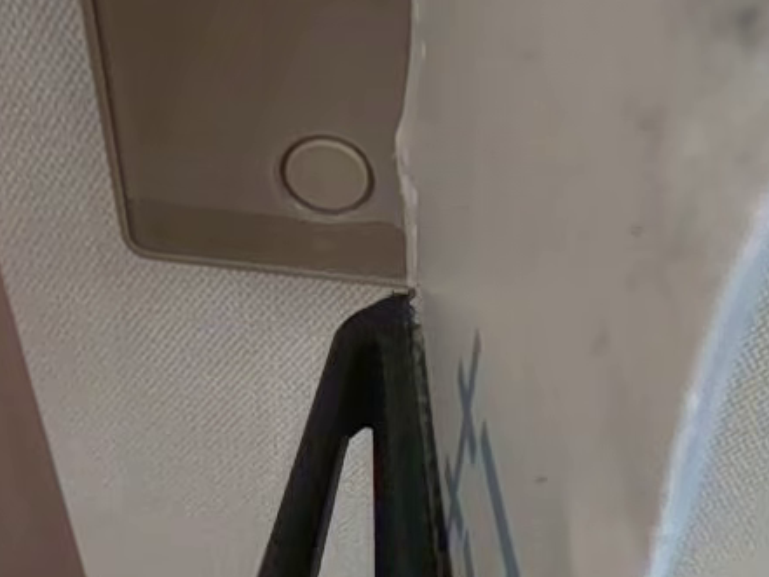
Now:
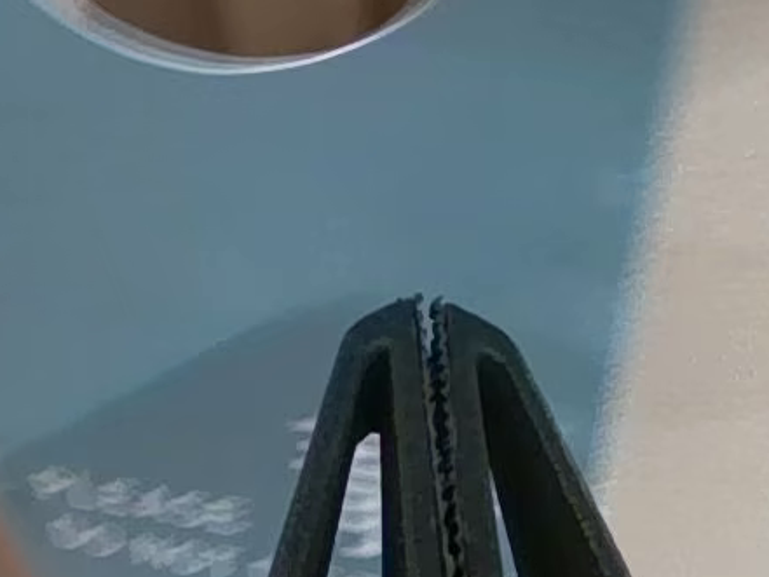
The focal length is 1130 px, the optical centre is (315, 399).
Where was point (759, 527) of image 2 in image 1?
out of view
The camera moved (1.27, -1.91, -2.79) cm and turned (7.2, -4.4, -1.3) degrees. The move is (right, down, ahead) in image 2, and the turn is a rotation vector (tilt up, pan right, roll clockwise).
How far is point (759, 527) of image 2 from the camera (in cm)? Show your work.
In image 1: out of view, so can't triangulate
Depth ≈ 22.0 cm
